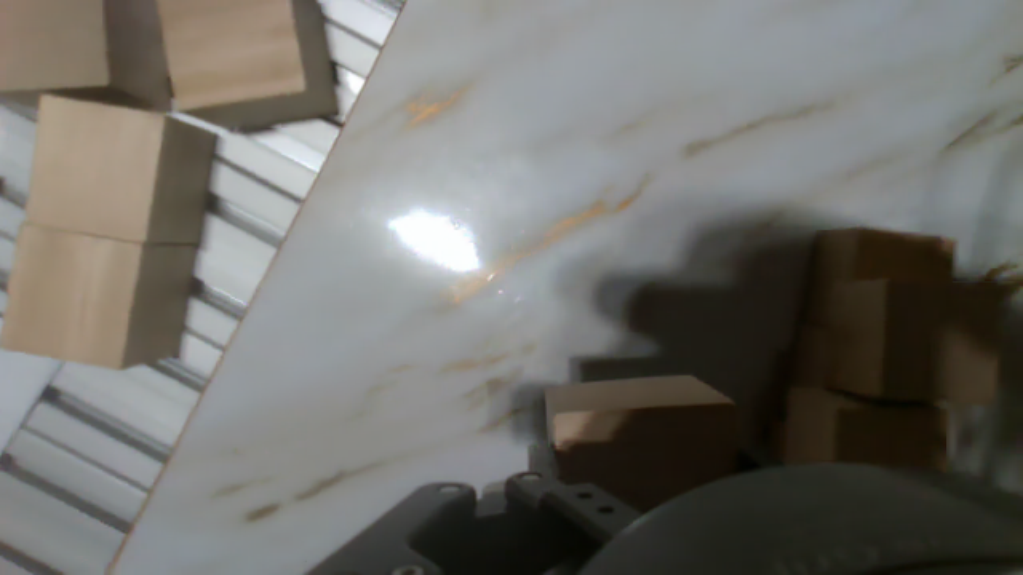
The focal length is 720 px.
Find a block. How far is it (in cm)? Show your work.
Pixel: (98, 302)
Edge pixels: (87, 362), (106, 239)
Span in the image = √((106 - 87)² + (362 - 239)²) = 124 px
True span ≈ 5.9 cm
Depth = focal length × true span / span in the image = 720 × 5.9 / 124 = 34.3 cm
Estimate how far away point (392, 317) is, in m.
0.393
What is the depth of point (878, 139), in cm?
38.8
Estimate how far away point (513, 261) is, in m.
0.391
